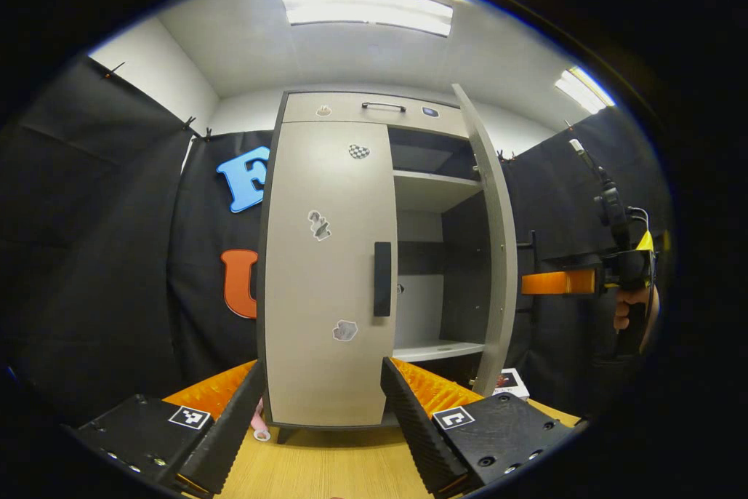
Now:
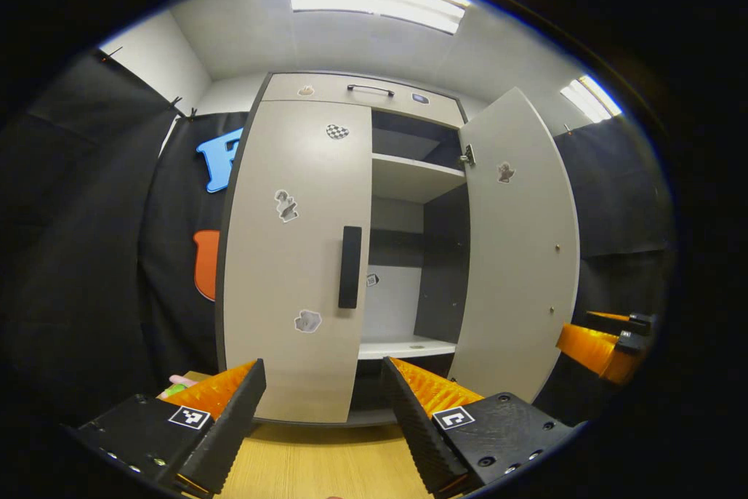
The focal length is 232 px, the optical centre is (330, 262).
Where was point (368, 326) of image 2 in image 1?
[398, 333]
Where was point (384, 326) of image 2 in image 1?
[411, 332]
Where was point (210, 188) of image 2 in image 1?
[234, 208]
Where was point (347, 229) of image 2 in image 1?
[377, 244]
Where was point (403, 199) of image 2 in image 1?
[421, 210]
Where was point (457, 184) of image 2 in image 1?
[472, 193]
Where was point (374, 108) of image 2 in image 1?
[390, 125]
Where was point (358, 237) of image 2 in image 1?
[388, 251]
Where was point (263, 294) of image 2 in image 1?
[303, 308]
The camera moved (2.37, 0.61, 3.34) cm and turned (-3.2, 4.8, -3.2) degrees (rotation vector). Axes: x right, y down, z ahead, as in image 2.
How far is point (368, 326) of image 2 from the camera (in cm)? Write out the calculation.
Match in image 1: (398, 333)
Lens distortion: too large to triangulate
Depth ≈ 69.0 cm
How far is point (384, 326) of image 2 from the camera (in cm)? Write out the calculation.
Match in image 1: (411, 332)
Lens distortion: too large to triangulate
Depth ≈ 69.6 cm
